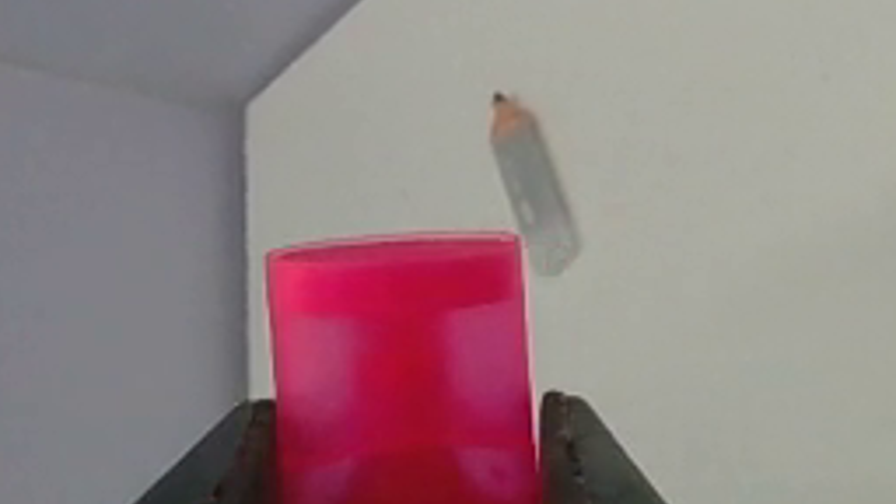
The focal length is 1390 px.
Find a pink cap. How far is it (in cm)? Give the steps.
Pixel: (400, 334)
Edges: (278, 412), (530, 397)
Size in pixels = √((530 − 278)² + (412 − 397)²) = 252 px
Real size ≈ 2.5 cm
Depth = focal length × real size / size in pixels = 1390 × 2.5 / 252 = 13.8 cm
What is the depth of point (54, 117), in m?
0.85
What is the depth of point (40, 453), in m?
0.77
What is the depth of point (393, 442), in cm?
13.4
